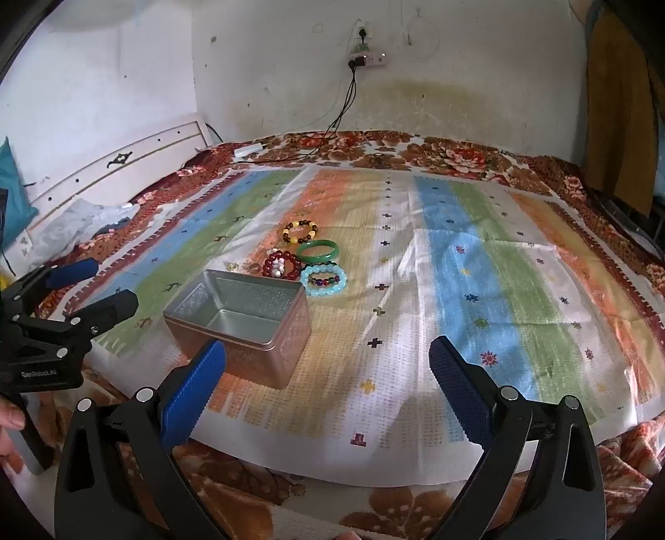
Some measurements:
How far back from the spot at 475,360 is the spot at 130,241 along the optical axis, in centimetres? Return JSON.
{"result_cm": 28.2}
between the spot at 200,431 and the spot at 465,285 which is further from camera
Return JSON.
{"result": "spot at 465,285"}
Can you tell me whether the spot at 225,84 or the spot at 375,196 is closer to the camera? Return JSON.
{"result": "spot at 375,196"}
